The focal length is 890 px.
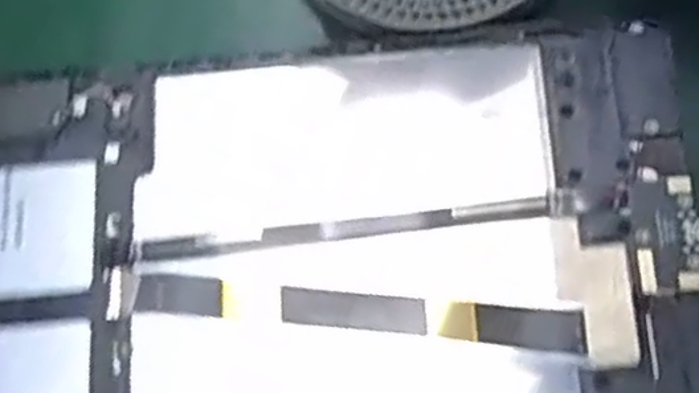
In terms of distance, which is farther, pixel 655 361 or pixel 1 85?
pixel 1 85

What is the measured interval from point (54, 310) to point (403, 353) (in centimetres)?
11.0

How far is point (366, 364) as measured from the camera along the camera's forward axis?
0.925ft

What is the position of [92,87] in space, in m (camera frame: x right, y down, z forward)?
(-0.084, -0.037, 0.312)

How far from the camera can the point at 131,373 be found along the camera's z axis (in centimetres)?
29.1

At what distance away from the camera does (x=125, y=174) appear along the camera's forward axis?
309 mm

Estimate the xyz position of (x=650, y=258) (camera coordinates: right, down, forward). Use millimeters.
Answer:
(96, 20, 275)

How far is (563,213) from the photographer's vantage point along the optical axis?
0.284 metres

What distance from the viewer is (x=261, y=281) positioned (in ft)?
0.964

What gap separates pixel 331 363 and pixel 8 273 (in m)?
0.106

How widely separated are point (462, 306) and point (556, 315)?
30 millimetres

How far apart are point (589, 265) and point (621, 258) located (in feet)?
0.034

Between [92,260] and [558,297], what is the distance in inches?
5.87

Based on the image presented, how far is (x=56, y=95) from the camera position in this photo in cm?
31.5

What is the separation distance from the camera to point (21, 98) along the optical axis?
316 mm

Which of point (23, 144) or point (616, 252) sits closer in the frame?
point (616, 252)

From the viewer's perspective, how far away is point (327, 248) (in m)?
0.297

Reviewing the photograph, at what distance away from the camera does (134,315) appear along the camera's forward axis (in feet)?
0.970

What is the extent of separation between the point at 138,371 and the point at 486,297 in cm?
11.0

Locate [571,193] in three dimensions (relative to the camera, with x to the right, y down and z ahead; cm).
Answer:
(7.3, -0.1, 28.4)
